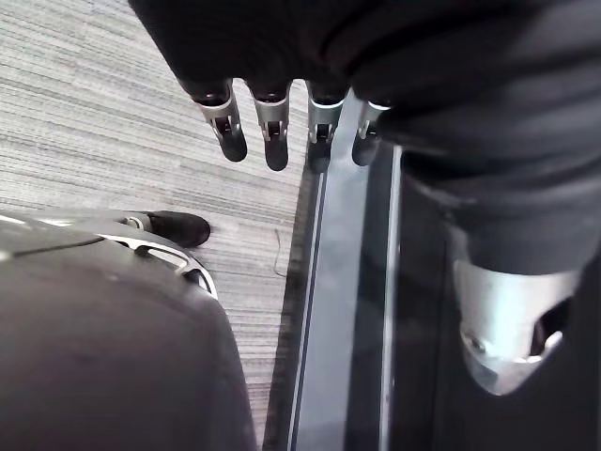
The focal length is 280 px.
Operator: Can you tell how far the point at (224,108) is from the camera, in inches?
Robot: 4.8 inches
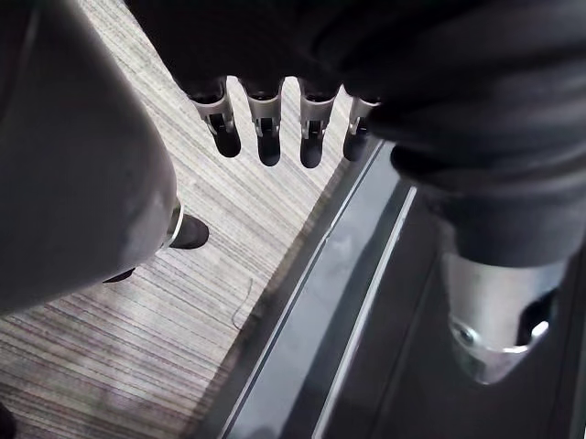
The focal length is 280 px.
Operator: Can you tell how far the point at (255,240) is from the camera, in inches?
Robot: 24.8 inches
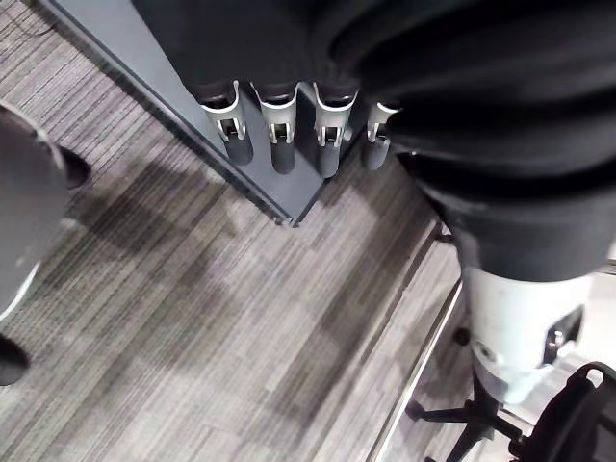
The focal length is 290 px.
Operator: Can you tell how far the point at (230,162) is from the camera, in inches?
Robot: 18.6 inches
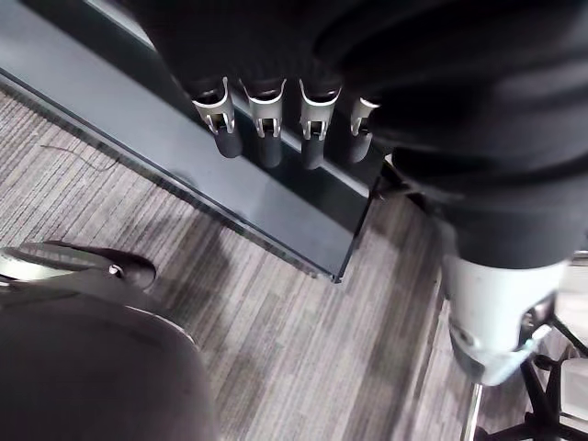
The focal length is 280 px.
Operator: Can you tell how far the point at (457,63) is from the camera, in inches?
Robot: 1.9 inches
